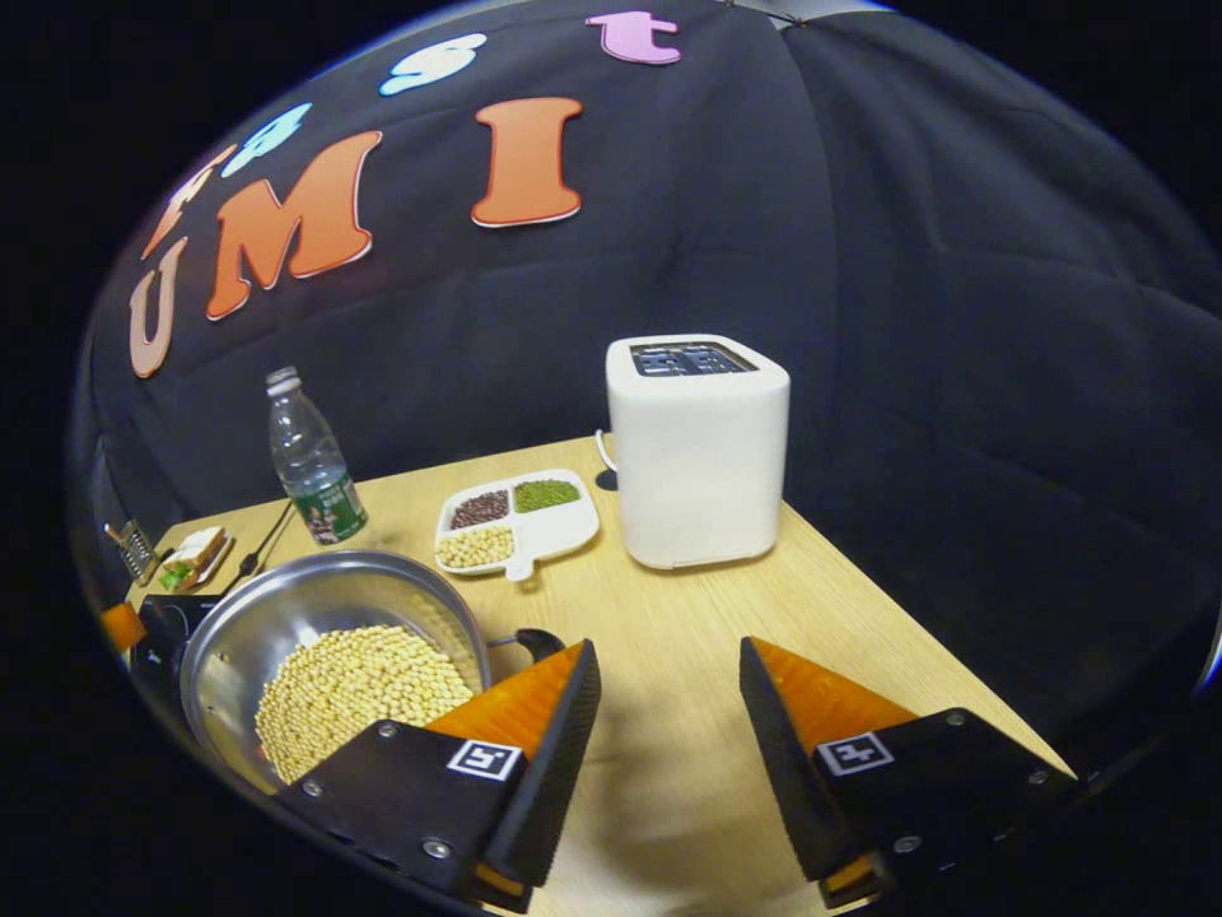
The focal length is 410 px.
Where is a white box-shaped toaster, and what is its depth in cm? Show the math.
Location: (696, 446)
Edges: (614, 456), (787, 444)
Size in pixels = √((787 − 614)² + (456 − 444)²) = 173 px
Actual size ≈ 11.6 cm
Distance = focal length × actual size ÷ size in pixels = 410 × 11.6 ÷ 173 = 27.5 cm
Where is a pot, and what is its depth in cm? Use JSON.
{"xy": [330, 611], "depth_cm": 22.0}
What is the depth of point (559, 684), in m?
0.11
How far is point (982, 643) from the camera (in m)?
0.49
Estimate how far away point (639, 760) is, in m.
0.16
